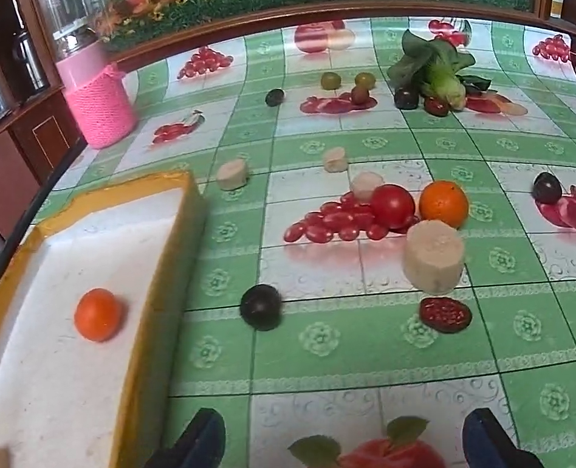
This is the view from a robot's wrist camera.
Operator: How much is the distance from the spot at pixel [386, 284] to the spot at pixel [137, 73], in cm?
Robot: I get 57.8 cm.
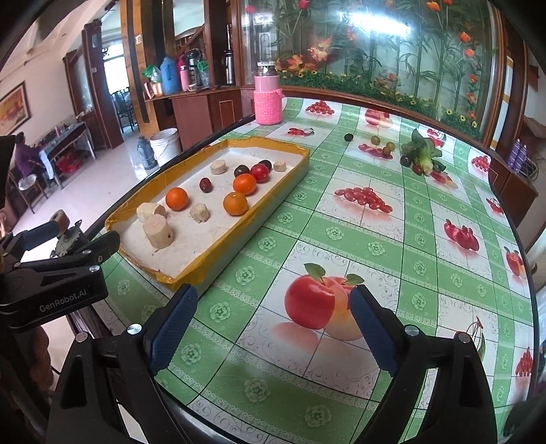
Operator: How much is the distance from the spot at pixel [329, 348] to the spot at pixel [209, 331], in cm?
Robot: I get 11.2 cm.
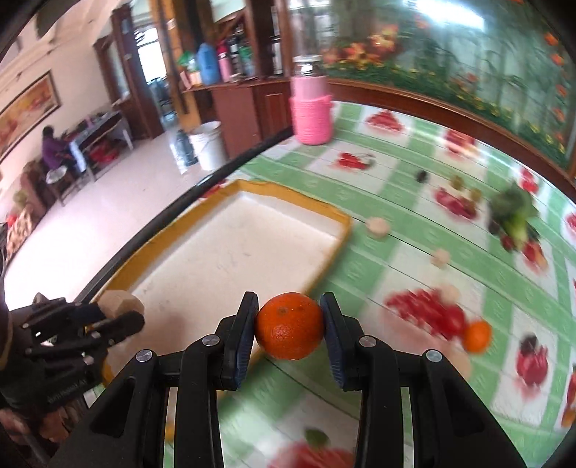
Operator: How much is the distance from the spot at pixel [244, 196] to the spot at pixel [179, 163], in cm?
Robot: I get 216.4 cm.
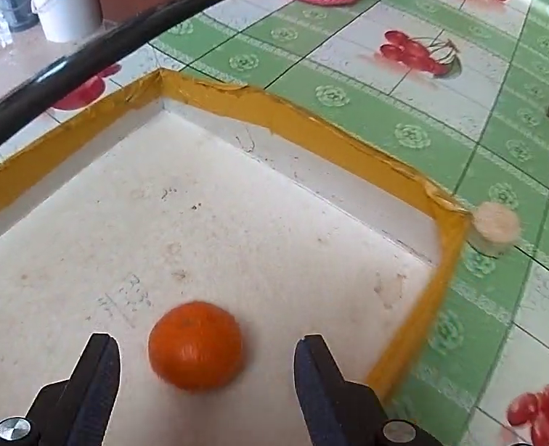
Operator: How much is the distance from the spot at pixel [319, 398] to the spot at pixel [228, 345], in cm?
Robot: I get 6.3 cm.
